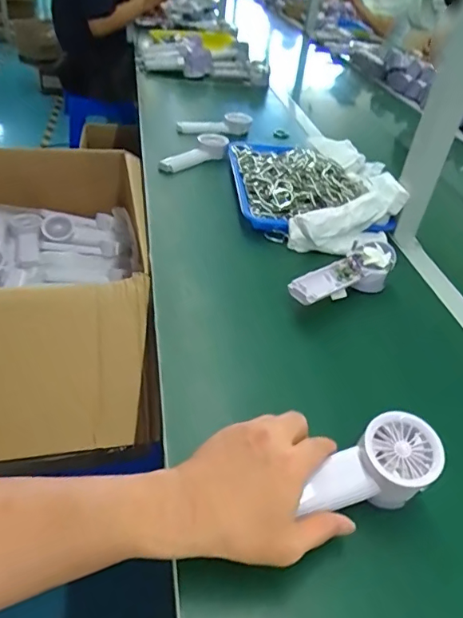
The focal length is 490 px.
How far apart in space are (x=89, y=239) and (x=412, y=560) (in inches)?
31.86

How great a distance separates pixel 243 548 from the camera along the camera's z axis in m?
0.330

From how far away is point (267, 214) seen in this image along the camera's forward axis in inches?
31.37

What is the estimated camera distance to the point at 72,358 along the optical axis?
2.293ft

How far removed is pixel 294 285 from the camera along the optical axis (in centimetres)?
60.8

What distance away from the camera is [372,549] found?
1.662 feet

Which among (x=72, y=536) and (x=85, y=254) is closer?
(x=72, y=536)

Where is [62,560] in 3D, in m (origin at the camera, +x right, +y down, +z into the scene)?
(-0.117, 0.174, 0.338)

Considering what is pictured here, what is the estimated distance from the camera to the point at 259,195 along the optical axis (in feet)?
2.750

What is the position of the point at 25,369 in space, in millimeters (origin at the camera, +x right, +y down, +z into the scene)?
(-295, 86, 699)

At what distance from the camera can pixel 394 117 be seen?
1.766 meters

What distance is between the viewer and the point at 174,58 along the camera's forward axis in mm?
1441

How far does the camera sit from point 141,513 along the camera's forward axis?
0.328 metres

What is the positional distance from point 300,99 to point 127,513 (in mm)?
2670

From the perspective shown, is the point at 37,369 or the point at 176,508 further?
the point at 37,369

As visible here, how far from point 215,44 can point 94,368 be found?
134.2 centimetres

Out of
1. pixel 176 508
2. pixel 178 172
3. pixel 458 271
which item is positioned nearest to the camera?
pixel 176 508

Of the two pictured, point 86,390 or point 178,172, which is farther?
point 178,172

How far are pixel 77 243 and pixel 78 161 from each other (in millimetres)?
165

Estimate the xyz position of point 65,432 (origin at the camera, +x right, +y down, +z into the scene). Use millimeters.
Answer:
(-258, 192, 760)

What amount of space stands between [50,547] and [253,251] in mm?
497

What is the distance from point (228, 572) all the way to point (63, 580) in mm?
120

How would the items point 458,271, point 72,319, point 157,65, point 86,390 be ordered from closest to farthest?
1. point 72,319
2. point 86,390
3. point 458,271
4. point 157,65
